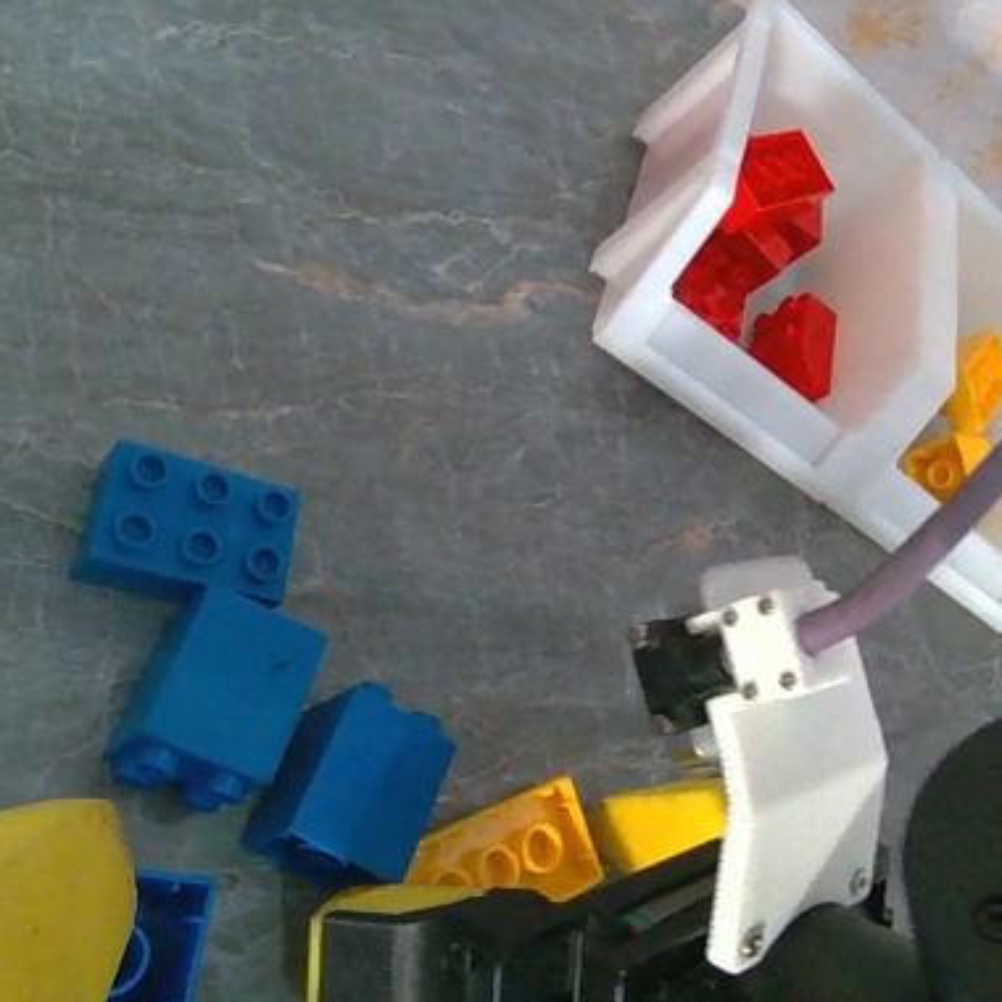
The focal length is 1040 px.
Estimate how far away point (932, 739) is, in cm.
44.8
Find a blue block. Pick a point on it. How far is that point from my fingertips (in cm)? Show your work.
Where the fingertips would meet: at (630, 847), depth ≈ 9.4 cm
Blue block: at (175, 526), depth ≈ 25.5 cm
Ahead = object depth - fingertip depth = 25.5 - 9.4 = 16.1 cm
Right of the fingertips ≈ -11.0 cm
Down from the fingertips ≈ -1.9 cm
Total distance = sqrt(ahead^2 + right^2 + down^2) = sqrt(16.1^2 + (-11.0)^2 + (-1.9)^2) = 19.6 cm
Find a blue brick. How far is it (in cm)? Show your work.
Position in the image: (217, 700)
Edges: (180, 782), (260, 607)
Size in pixels = sqrt((260 - 180)^2 + (782 - 607)^2) = 192 px
Real size ≈ 4.3 cm
Depth = focal length * real size / size in pixels = 1040 * 4.3 / 192 = 23.3 cm
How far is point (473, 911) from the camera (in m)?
0.203
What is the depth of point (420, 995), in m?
0.196
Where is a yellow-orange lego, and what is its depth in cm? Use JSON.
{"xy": [984, 362], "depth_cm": 50.3}
